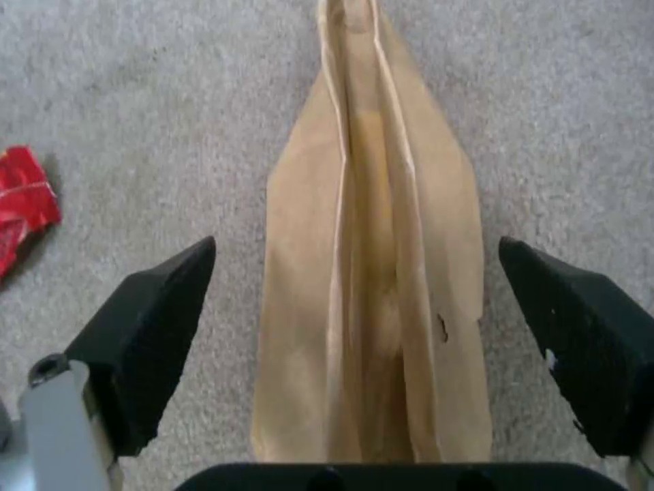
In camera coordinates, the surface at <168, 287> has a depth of 92 mm.
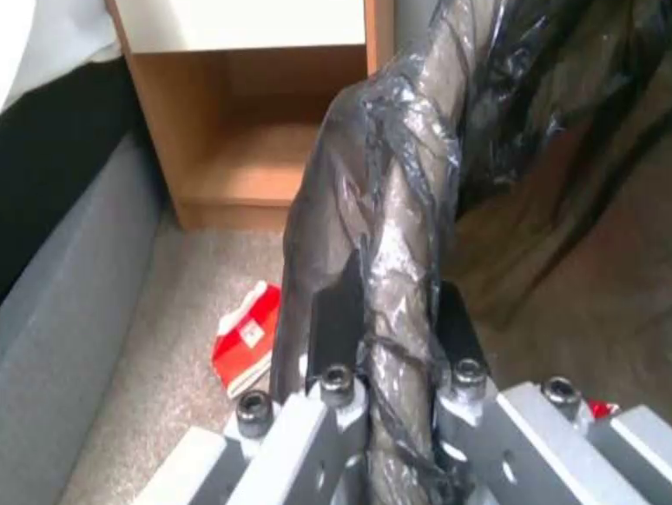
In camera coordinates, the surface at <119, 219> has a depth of 708 mm.
